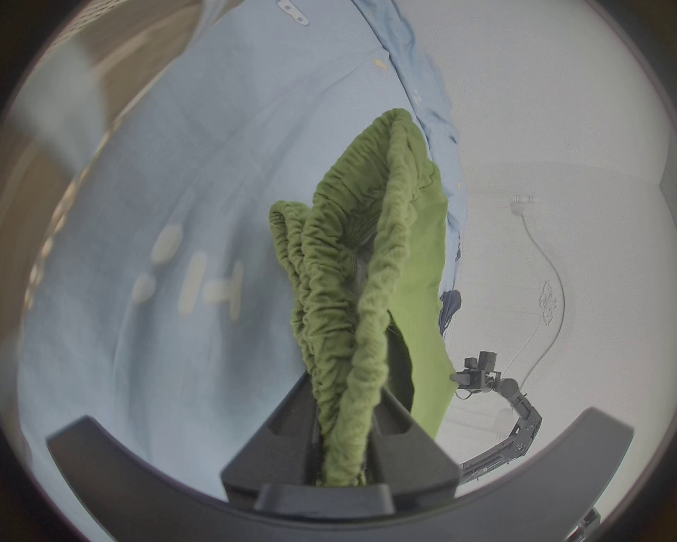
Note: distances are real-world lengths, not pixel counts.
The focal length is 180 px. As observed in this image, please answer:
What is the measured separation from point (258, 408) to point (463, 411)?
1.04 m

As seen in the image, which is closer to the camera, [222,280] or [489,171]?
[222,280]

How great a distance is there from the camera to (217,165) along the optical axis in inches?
2.71

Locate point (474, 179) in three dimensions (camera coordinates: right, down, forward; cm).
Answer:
(111.6, -75.5, 119.0)

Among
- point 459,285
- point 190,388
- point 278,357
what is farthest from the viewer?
point 459,285

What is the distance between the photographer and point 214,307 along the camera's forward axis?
0.248 feet

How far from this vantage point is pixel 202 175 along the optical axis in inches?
2.53

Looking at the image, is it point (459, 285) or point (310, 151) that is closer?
point (310, 151)

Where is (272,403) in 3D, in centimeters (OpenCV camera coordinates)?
(-4.5, 9.0, 10.3)

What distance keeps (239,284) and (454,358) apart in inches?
41.67

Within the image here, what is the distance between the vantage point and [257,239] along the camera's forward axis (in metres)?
0.09

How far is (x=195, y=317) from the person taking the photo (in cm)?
6.8

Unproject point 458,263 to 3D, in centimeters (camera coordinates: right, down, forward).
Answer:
(69.9, -4.6, 94.9)

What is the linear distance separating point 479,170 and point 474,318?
1261 millimetres

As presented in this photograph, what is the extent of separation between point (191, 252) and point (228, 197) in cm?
3.1

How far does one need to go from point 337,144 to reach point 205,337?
0.17 m

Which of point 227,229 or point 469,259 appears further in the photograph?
point 469,259

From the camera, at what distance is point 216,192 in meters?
0.07

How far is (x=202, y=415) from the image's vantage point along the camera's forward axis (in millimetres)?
67

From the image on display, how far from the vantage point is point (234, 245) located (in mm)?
82

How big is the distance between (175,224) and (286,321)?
81mm

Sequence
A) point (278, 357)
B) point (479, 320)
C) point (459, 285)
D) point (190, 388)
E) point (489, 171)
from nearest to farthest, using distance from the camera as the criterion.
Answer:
point (190, 388) < point (278, 357) < point (479, 320) < point (459, 285) < point (489, 171)

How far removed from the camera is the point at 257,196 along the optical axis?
0.291 feet
